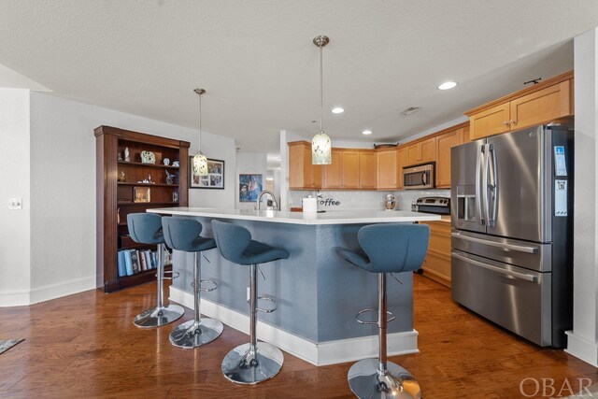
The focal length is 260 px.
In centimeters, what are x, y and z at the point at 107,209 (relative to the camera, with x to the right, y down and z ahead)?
(-239, 13, 327)

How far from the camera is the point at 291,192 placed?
493cm

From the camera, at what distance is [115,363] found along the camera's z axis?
186 cm

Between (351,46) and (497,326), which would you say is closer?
(351,46)

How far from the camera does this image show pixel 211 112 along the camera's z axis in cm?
361

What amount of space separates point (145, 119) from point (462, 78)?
4103 millimetres

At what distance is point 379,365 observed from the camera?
1.62 meters

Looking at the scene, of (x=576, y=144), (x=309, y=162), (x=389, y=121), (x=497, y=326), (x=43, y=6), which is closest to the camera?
(x=43, y=6)

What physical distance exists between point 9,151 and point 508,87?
5.47 metres

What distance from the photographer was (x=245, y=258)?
1.68 m

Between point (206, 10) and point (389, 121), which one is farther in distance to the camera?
point (389, 121)

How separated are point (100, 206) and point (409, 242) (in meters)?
3.66

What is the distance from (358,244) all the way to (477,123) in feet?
6.89

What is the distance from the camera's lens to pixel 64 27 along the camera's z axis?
179 centimetres

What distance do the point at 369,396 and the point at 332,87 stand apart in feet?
8.64

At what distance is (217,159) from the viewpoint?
4961 millimetres

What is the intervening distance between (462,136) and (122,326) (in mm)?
4475

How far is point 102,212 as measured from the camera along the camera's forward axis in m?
3.28

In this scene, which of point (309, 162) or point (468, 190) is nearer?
point (468, 190)

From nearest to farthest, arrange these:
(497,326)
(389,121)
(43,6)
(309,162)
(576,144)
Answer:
(43,6) → (576,144) → (497,326) → (389,121) → (309,162)

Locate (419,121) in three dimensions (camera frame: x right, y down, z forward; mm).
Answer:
(1838, -1202, 4012)

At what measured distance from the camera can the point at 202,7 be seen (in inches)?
63.1

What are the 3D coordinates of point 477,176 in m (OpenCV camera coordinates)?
(1.68, -0.22, 2.47)
